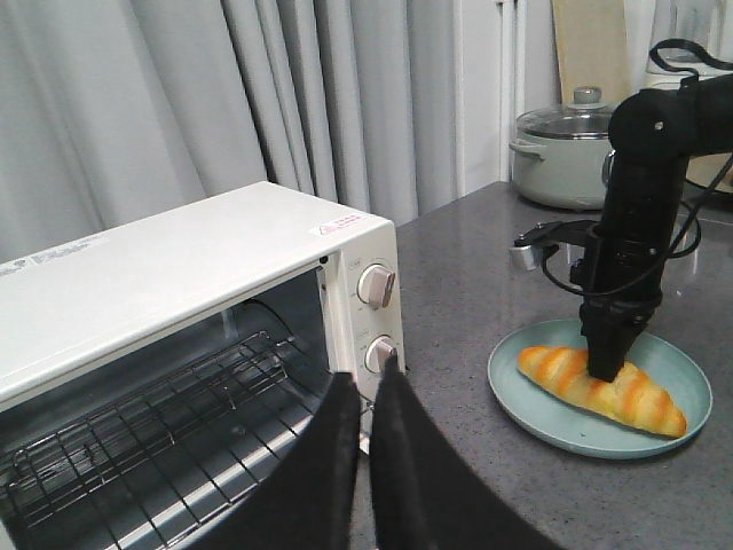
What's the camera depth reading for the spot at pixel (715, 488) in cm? 44.3cm
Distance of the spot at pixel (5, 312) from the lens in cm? 39.4cm
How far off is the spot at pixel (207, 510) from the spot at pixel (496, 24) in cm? 93.7cm
